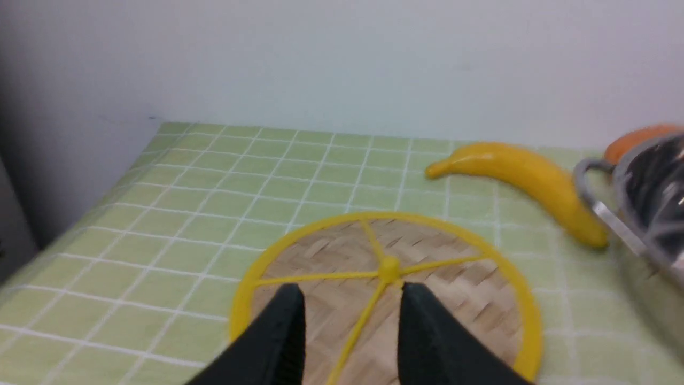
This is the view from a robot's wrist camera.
> Give me the depth of the lid seen at (427, 267). (in millimetres) Return JSON.
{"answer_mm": 377}
> Give me the depth of pixel (667, 362). (in millimetres) Return JSON.
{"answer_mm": 319}
> Give me the depth of pixel (90, 246). (in millimetres) Return JSON.
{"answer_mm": 426}
> Give me the depth of pixel (11, 89). (in millimetres) Return JSON.
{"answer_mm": 669}
